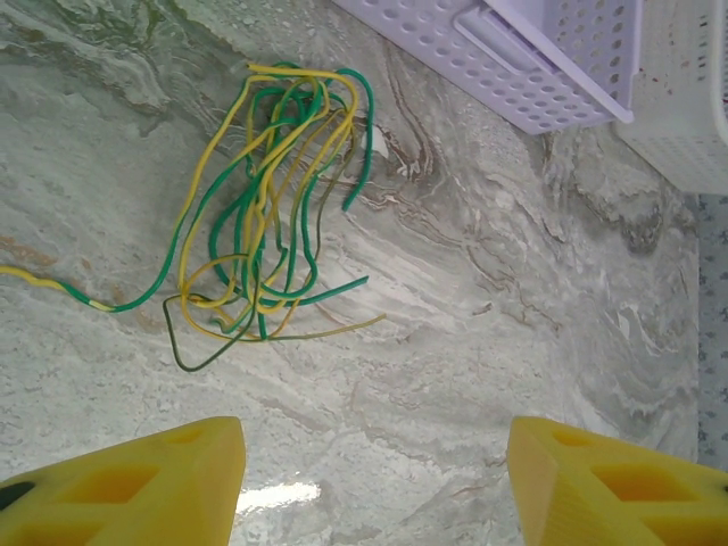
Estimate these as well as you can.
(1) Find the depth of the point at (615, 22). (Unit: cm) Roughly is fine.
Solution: 35 cm
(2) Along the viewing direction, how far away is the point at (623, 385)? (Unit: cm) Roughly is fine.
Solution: 47 cm
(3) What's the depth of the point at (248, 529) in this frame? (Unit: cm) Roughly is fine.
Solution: 22 cm
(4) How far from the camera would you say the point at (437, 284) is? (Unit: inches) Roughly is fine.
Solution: 12 in
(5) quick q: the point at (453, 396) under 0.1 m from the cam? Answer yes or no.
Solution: no
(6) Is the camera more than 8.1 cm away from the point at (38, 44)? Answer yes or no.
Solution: yes
